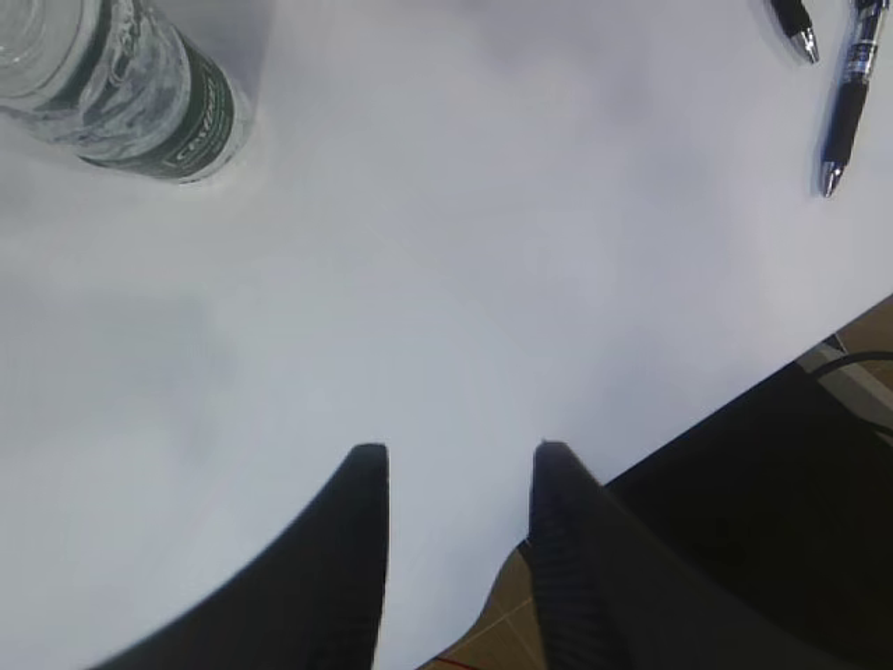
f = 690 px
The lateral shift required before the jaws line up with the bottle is 0.108 m left.
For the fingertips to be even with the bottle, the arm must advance 0.120 m.
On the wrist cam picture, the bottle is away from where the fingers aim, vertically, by 0.063 m up.
